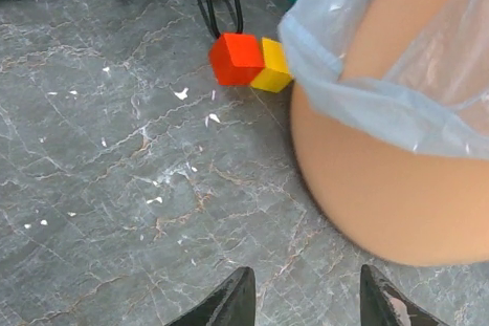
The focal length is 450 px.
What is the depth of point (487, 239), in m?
0.245
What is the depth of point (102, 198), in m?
0.244
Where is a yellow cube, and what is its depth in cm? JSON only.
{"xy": [272, 80], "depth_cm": 32.3}
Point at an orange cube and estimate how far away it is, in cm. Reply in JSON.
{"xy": [235, 53], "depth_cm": 29.9}
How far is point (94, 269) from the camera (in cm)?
23.2
